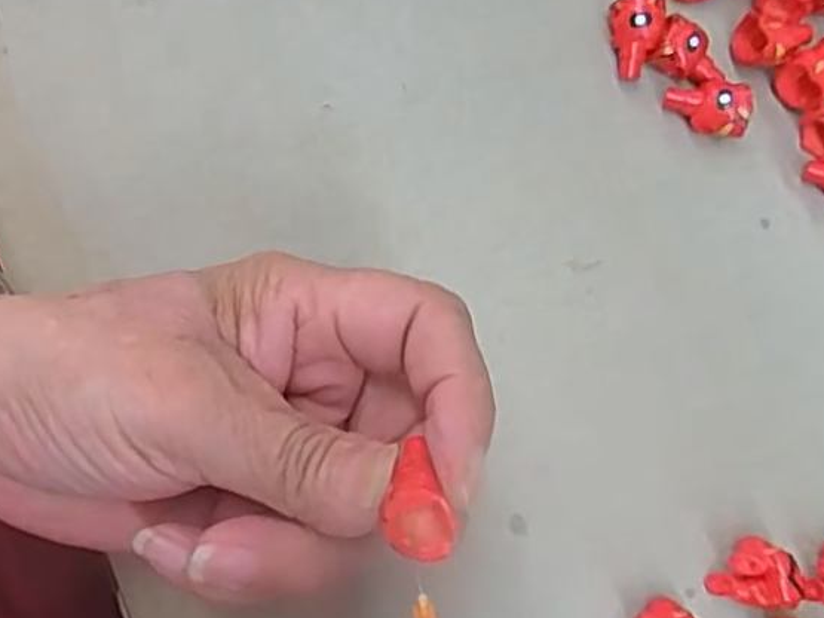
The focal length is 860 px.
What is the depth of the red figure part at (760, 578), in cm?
24.6
